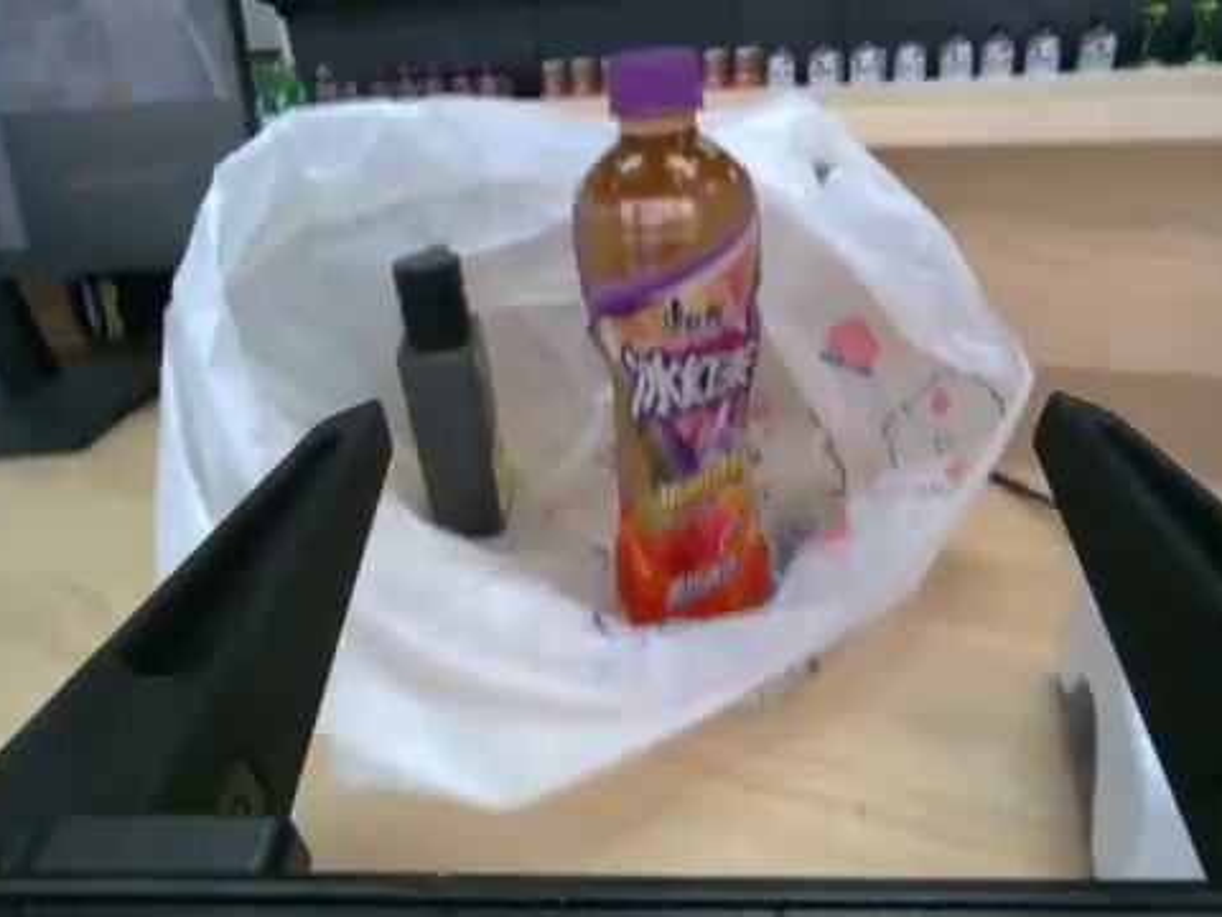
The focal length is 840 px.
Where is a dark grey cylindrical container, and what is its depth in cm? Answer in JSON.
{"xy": [446, 396], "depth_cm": 33.4}
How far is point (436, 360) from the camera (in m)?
0.328
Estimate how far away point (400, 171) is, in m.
0.316
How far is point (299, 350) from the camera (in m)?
0.311
